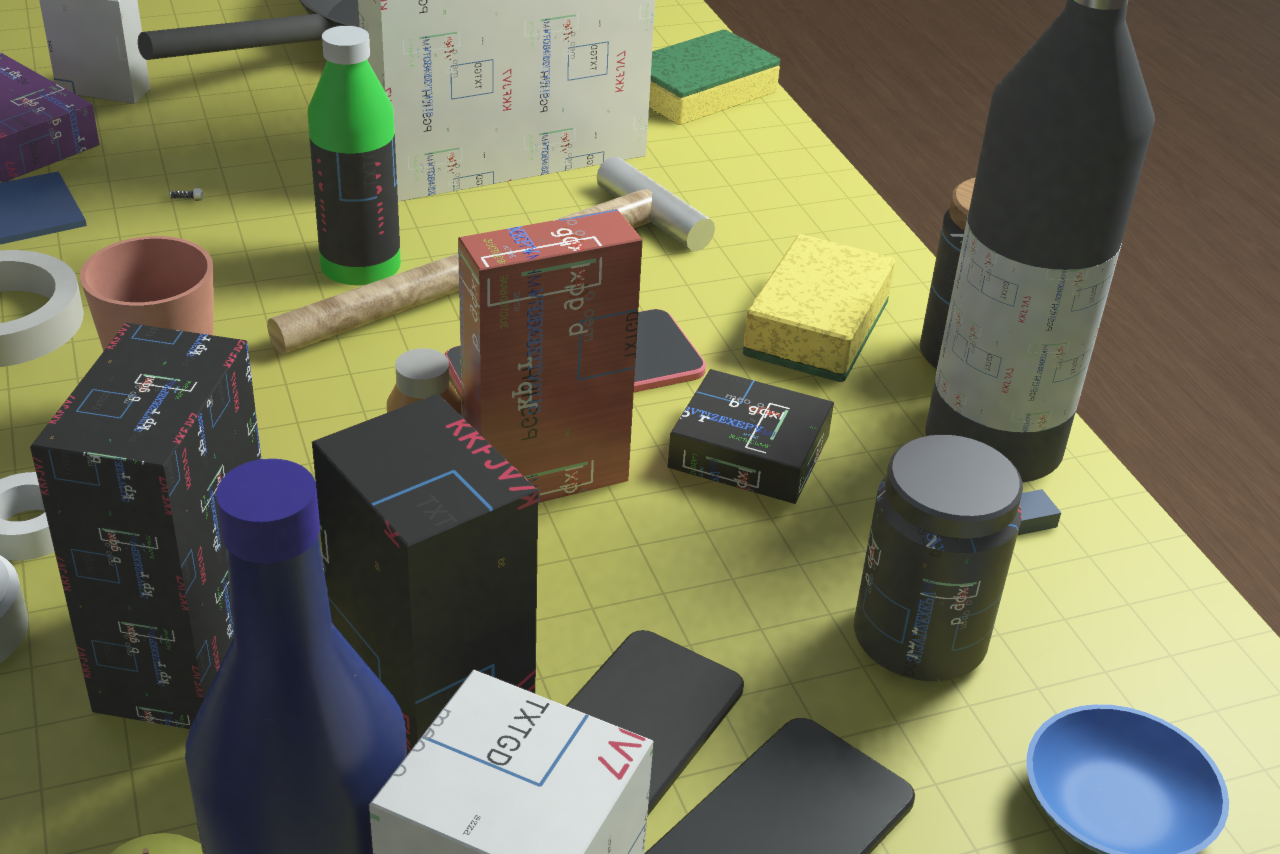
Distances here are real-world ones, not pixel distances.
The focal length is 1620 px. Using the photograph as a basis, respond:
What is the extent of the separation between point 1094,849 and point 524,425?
37.7cm

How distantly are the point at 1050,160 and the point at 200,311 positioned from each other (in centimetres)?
48.4

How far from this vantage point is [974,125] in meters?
2.787

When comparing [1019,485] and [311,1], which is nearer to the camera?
[1019,485]

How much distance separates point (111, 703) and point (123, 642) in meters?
0.048

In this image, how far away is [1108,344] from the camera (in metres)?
2.277

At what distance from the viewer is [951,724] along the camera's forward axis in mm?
836

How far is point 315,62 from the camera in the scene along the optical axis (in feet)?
4.595

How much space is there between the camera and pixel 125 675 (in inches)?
31.11

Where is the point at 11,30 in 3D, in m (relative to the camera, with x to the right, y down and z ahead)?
(-0.552, -0.348, 1.420)

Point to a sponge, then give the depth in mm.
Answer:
[818, 307], 1070 mm

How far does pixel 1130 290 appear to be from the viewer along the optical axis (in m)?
2.393

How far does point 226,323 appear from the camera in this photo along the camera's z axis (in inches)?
42.75

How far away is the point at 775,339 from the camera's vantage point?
1.067 meters

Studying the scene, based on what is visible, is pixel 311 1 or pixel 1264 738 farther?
pixel 311 1

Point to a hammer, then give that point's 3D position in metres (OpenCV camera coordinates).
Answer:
(443, 272), at (-0.134, -0.106, 1.106)

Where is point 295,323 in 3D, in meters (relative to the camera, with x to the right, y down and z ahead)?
(-0.224, -0.067, 1.049)

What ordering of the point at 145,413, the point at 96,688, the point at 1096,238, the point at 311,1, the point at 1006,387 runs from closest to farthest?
the point at 145,413
the point at 96,688
the point at 1096,238
the point at 1006,387
the point at 311,1

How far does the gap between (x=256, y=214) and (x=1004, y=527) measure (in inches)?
25.43
